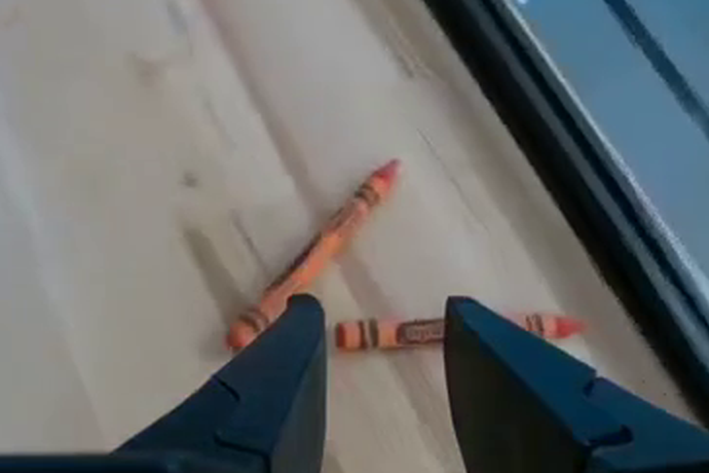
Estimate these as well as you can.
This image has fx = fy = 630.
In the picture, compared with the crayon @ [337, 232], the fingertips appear lower.
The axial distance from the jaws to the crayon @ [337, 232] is 0.106 meters.
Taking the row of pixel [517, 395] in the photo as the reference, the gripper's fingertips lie above it.
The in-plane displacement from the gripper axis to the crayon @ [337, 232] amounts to 0.010 meters left and 0.027 meters down.
